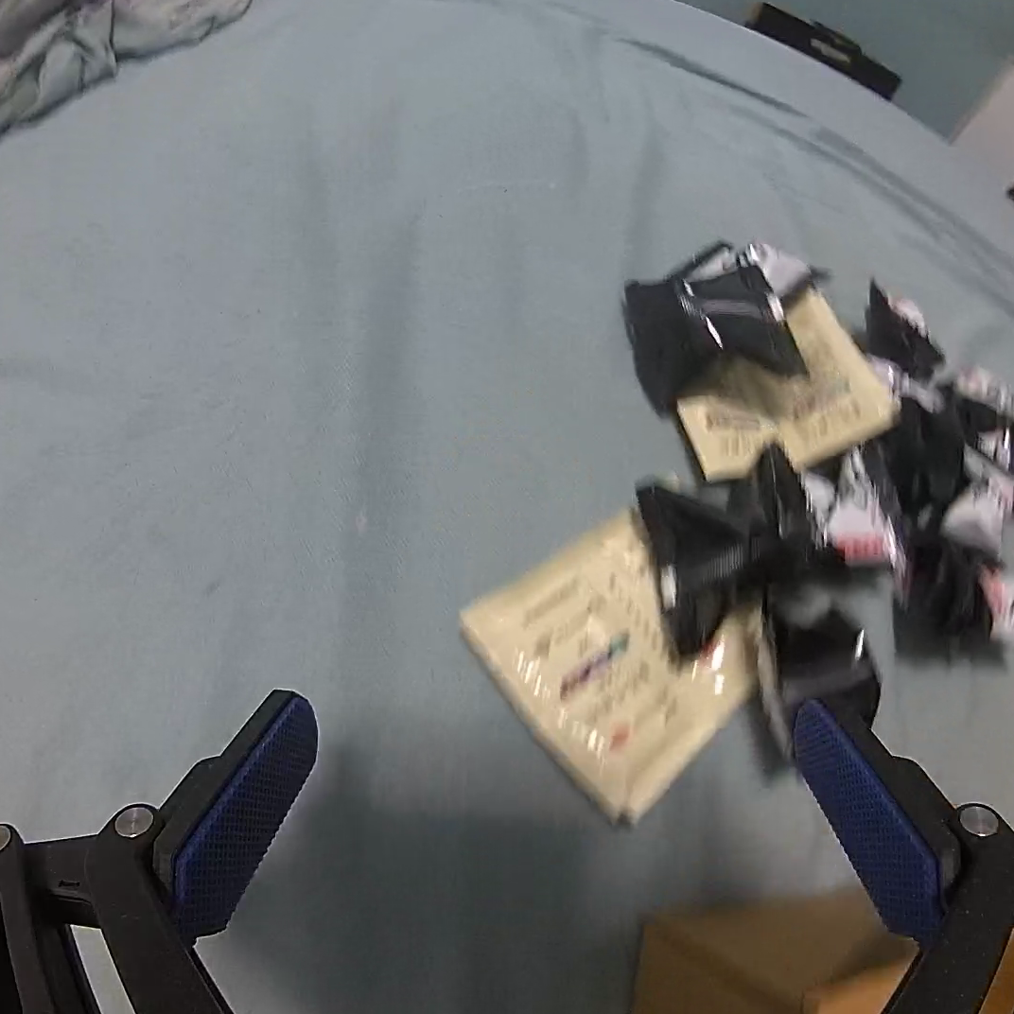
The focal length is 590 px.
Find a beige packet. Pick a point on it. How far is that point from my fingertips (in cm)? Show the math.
Where the fingertips would meet: at (557, 681), depth ≈ 13.1 cm
Beige packet: at (576, 647), depth ≈ 16.8 cm
Ahead = object depth − fingertip depth = 16.8 − 13.1 = 3.7 cm
Right of the fingertips ≈ 0.6 cm
Down from the fingertips ≈ 0.0 cm
Total distance = √(ahead² + right² + down²) = √(3.7² + 0.6² + 0.0²) = 3.7 cm
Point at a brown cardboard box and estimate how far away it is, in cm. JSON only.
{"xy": [755, 1001], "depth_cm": 8.7}
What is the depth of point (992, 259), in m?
0.413
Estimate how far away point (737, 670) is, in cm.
17.5
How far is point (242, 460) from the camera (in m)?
0.163
